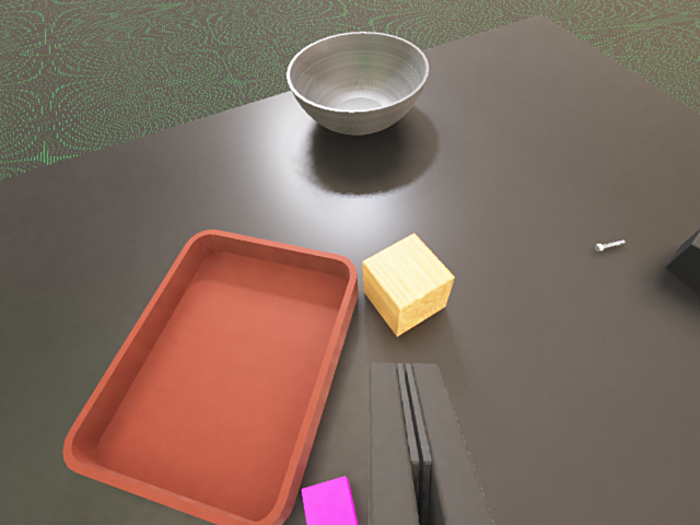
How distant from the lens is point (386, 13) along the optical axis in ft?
6.862

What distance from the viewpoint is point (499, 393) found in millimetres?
321

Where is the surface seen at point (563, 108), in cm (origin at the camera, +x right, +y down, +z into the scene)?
(28.4, -20.4, 51.7)

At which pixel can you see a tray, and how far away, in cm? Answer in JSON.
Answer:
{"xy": [221, 381], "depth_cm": 33.6}

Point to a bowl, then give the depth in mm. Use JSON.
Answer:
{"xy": [358, 81], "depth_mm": 552}

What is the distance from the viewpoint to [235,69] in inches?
73.62

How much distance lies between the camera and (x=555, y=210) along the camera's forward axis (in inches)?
16.65

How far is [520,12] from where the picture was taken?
79.48 inches

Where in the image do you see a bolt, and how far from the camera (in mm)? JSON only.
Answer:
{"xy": [602, 247], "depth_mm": 385}

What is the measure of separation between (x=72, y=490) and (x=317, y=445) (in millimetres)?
190

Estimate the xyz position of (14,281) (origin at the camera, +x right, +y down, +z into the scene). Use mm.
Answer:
(-354, 20, 411)

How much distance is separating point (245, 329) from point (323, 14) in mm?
2260

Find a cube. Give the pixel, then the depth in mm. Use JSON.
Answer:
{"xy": [329, 503], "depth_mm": 258}

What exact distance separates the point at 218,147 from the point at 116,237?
0.170 metres

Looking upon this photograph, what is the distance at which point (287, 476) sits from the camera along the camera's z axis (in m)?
0.266

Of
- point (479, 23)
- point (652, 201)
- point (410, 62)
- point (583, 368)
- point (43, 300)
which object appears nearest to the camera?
point (583, 368)

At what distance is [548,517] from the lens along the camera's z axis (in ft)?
0.895

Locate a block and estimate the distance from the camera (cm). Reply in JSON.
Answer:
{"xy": [406, 283], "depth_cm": 31.9}

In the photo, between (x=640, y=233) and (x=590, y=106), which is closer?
(x=640, y=233)

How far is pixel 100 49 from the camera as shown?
204.8 cm

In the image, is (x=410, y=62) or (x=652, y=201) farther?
(x=410, y=62)

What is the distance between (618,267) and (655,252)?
0.148ft
